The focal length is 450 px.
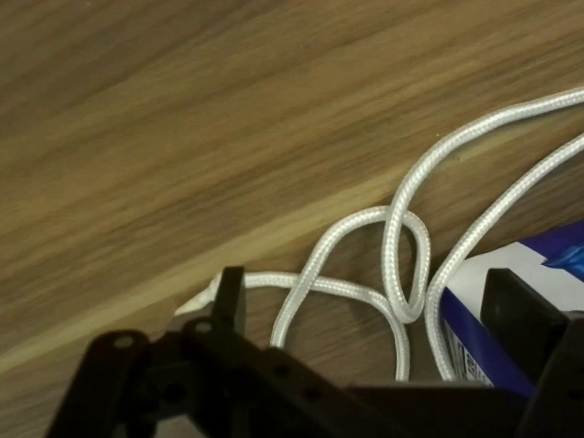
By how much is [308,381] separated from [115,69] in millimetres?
139

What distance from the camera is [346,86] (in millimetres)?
184

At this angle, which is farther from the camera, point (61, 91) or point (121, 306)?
point (121, 306)

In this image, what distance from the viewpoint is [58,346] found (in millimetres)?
208

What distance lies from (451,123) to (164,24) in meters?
0.125

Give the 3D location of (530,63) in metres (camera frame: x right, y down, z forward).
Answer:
(0.101, -0.066, 0.193)

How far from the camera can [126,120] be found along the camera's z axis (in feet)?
0.576

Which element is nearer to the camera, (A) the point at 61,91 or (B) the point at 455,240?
(A) the point at 61,91

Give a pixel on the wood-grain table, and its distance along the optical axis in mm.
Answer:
(103,182), 183 mm

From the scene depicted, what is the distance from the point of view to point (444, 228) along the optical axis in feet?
0.711

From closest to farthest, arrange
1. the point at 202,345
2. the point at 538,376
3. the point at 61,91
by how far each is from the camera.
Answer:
the point at 202,345 → the point at 538,376 → the point at 61,91

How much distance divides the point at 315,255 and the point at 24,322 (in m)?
0.136

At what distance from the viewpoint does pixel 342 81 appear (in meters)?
0.183

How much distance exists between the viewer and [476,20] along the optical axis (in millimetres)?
183

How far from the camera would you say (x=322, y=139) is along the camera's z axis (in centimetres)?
19.1

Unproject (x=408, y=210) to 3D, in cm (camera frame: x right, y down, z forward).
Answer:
(5.4, -0.4, 21.0)

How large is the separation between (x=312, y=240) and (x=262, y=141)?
0.052m

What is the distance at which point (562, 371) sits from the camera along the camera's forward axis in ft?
0.302
